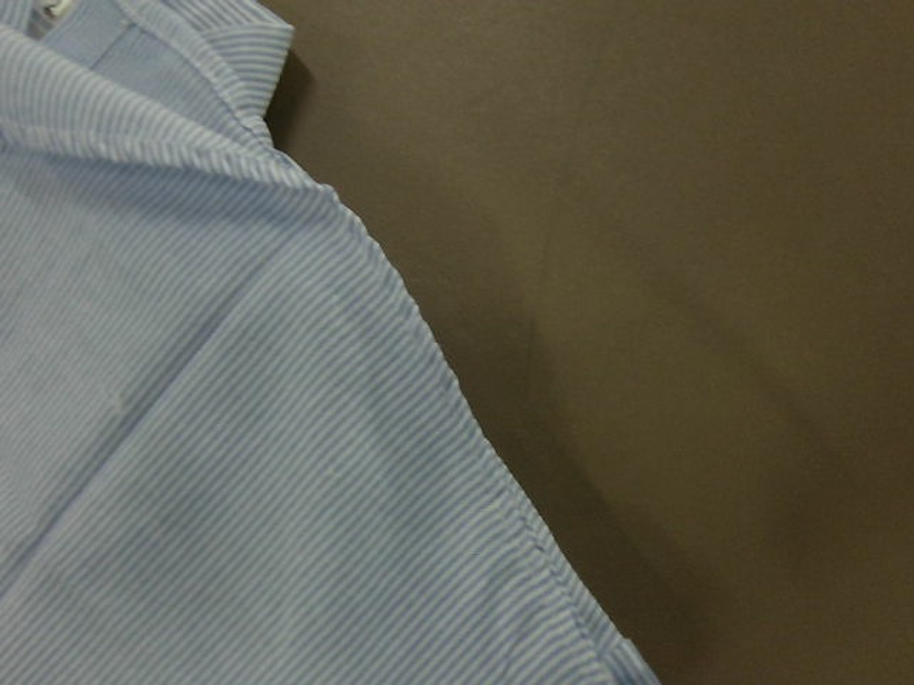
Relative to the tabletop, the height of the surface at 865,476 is 0 in.
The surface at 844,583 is 0 in above the tabletop.
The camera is 7 in above the tabletop.
